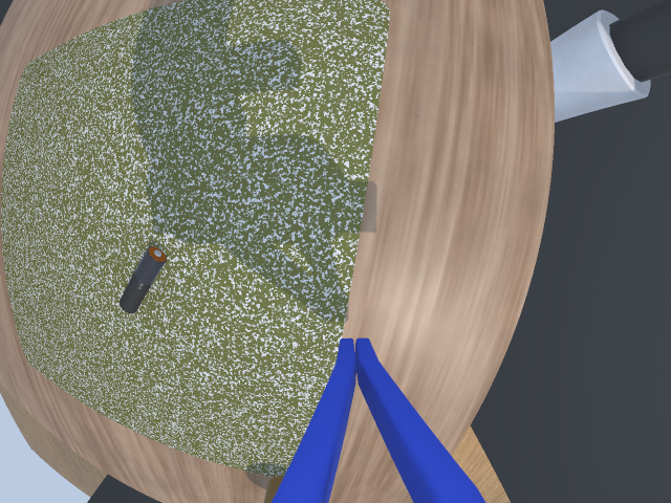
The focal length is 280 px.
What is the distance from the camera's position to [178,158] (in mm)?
139

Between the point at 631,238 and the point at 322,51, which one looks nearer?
the point at 322,51

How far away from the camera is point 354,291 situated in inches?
6.02

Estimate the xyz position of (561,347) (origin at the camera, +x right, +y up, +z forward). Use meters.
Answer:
(0.366, -0.155, 0.323)

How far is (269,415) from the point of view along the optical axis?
17.0cm

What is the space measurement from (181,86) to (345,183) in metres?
0.121

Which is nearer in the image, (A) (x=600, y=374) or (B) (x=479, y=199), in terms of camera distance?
(B) (x=479, y=199)

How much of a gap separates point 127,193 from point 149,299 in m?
0.072

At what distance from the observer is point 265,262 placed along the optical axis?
150mm

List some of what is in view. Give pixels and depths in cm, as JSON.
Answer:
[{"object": "battery", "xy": [143, 279], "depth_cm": 13.9}]

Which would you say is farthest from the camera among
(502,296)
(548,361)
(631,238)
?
(548,361)

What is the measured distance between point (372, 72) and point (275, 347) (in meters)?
0.171

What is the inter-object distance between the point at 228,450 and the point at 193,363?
9.3 cm

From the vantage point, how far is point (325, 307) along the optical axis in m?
0.155

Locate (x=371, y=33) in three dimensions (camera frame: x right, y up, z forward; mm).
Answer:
(21, 128, 125)

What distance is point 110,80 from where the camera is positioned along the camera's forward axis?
0.416 feet

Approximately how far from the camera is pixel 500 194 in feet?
0.466

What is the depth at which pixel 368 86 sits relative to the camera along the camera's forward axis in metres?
0.132
